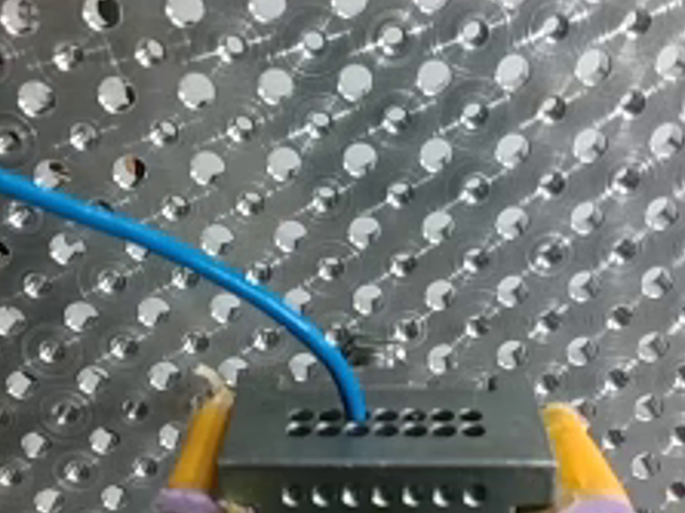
Prompt: What's the depth of the spot at x=397, y=373 in this frame, in cm?
Response: 26.3

Prompt: the camera and the spot at x=84, y=308 less than 62 cm apart?
Response: yes

Prompt: Check: the spot at x=459, y=167 nearer than 20 cm to camera?
Response: no

Prompt: Say whether the spot at x=618, y=379 is located less than 11 cm from the camera that shot this.
Response: no

Prompt: please estimate depth for the spot at x=477, y=66
Use cm.
Response: 23.4

